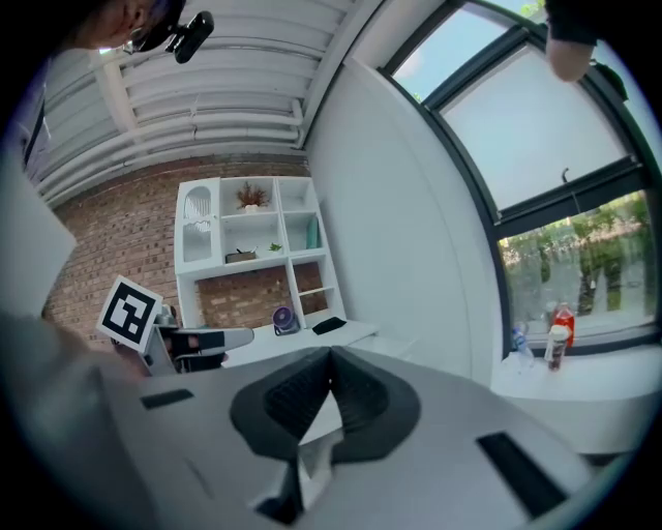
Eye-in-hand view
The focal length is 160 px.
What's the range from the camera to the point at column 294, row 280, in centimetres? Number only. 97.3
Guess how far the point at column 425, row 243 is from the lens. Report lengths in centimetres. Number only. 64.8
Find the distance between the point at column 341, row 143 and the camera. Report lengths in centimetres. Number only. 104.3
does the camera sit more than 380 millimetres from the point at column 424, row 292 yes
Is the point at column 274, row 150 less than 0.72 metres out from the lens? no
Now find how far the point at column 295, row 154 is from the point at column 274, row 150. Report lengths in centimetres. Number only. 24.3
